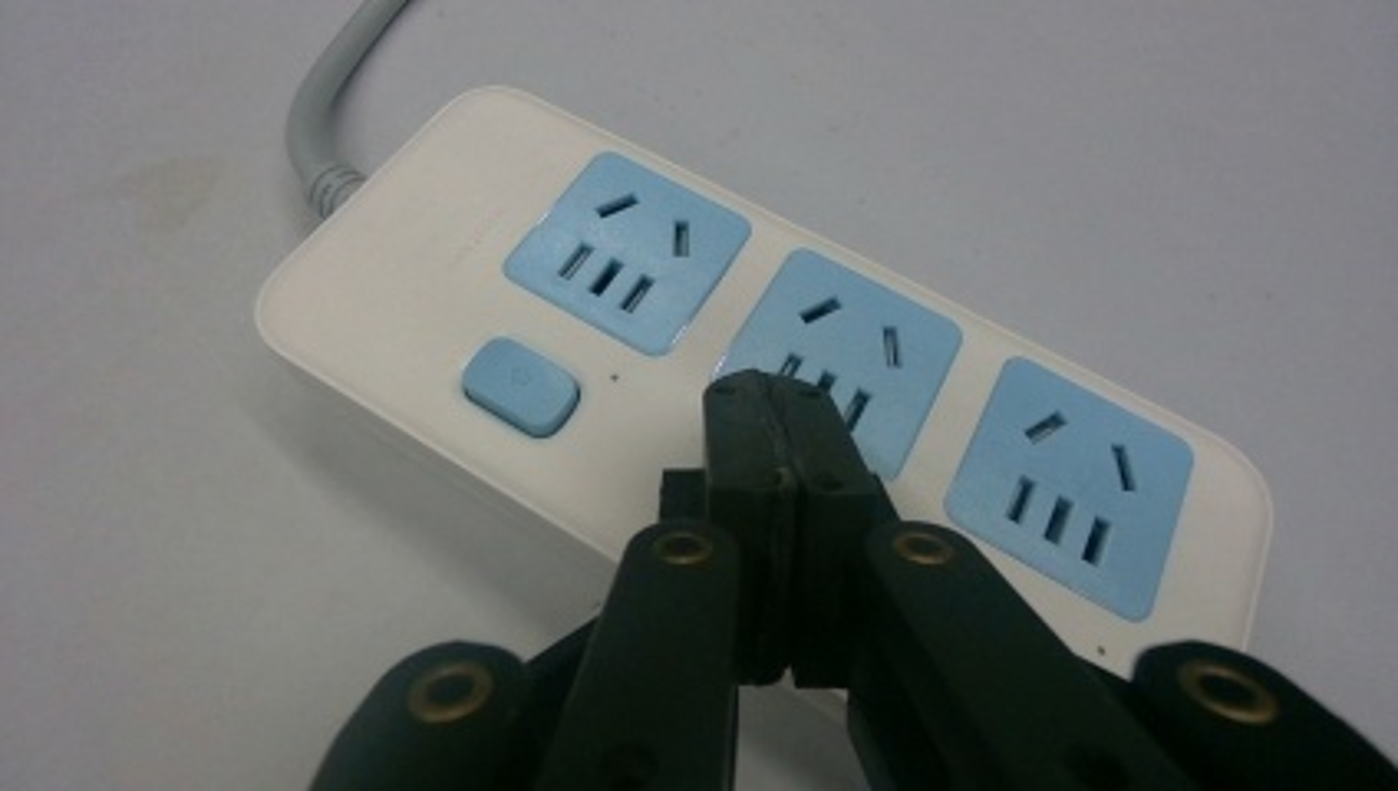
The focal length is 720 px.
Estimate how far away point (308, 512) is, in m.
0.135
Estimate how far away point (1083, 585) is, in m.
0.108
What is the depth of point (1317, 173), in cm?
19.1
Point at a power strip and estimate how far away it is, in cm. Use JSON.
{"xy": [542, 281], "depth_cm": 12.5}
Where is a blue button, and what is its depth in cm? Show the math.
Pixel: (516, 383)
Endpoints: (472, 357), (568, 415)
Apparent size = √((568 − 472)² + (415 − 357)²) = 112 px
Real size ≈ 1.9 cm
Depth = focal length × real size ÷ apparent size = 720 × 1.9 ÷ 112 = 12.2 cm
